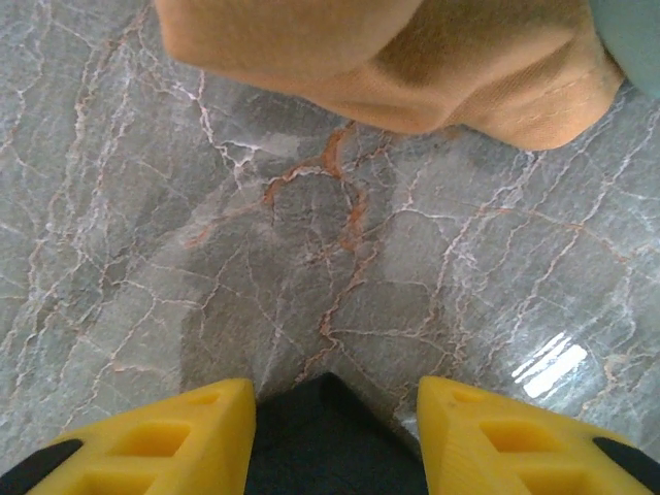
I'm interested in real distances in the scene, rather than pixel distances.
The distance of the point at 388,363 from the point at 172,408 is about 5 cm.
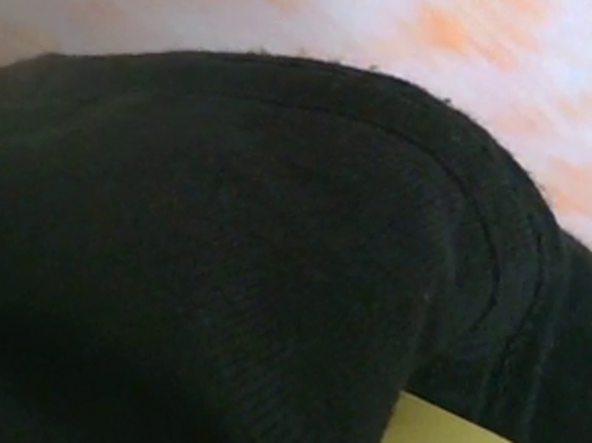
The distance of the point at 527,58 from the point at 341,13 is about 8 cm.
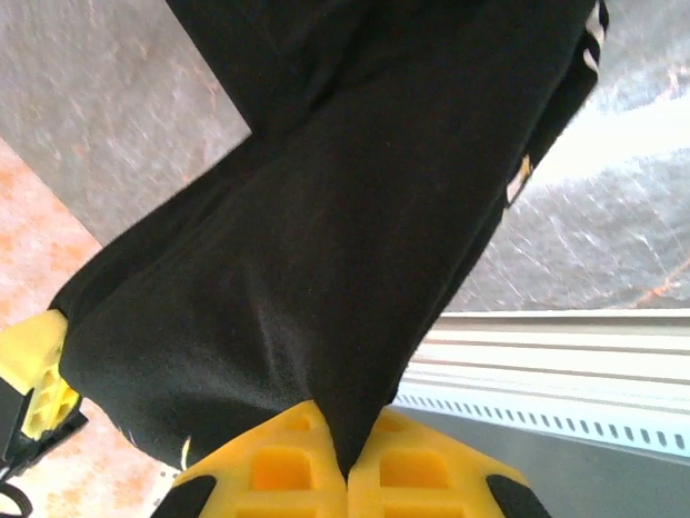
The distance of the point at 38,178 from the point at 121,498 is about 52 cm.
